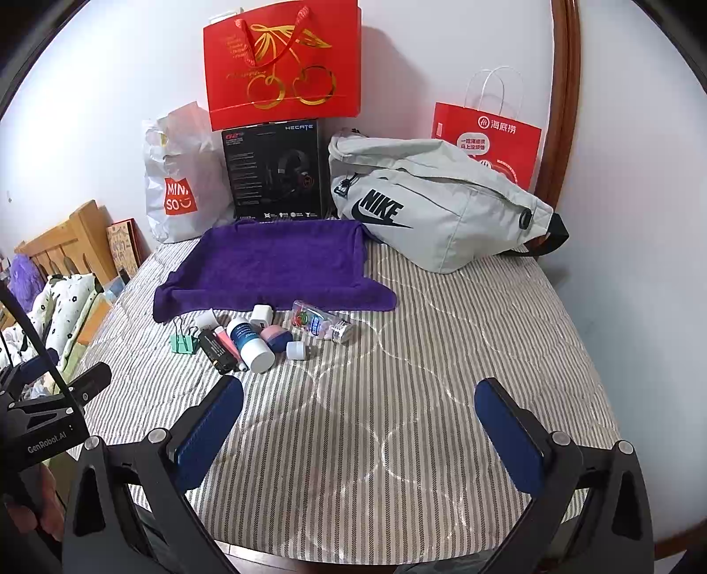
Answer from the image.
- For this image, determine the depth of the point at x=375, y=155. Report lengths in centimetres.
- 44.7 cm
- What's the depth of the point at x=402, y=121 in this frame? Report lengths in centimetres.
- 50.5 cm
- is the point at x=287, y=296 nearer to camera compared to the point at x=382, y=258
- yes
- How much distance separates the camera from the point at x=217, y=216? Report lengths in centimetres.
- 54.6 cm
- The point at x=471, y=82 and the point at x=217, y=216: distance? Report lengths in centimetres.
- 65.6 cm
